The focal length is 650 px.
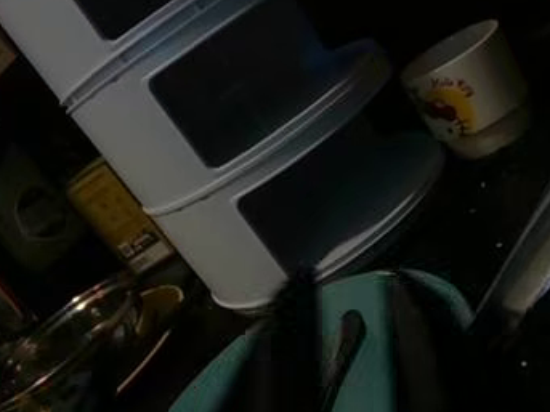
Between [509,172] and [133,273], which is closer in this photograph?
[509,172]

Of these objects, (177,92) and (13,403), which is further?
(13,403)

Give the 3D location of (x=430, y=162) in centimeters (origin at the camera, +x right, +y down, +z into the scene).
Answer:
(11.9, -3.4, 48.8)

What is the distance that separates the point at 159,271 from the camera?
754mm

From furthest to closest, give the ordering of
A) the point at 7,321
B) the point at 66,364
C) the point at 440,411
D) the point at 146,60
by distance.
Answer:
the point at 7,321 > the point at 66,364 > the point at 146,60 > the point at 440,411

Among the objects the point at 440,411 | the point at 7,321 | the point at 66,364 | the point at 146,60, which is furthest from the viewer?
the point at 7,321

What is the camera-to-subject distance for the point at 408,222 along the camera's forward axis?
44.9cm

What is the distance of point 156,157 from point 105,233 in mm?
378

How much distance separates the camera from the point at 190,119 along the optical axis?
443 millimetres

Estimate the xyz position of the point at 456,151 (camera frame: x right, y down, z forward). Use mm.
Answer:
(141, -43, 496)

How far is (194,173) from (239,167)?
0.107 ft

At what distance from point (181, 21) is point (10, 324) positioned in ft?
1.583

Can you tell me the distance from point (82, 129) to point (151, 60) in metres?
0.104

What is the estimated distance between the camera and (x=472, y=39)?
484mm

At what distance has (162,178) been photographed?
1.488ft

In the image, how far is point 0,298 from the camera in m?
0.740

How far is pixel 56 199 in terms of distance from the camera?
0.775 meters

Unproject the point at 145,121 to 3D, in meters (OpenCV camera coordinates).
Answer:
(-0.087, -0.057, 0.434)

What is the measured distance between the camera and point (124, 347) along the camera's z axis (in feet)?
1.788

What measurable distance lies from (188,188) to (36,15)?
15.0 cm

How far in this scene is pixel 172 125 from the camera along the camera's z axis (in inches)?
16.91

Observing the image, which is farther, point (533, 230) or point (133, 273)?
point (133, 273)

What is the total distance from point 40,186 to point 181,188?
1.241 feet
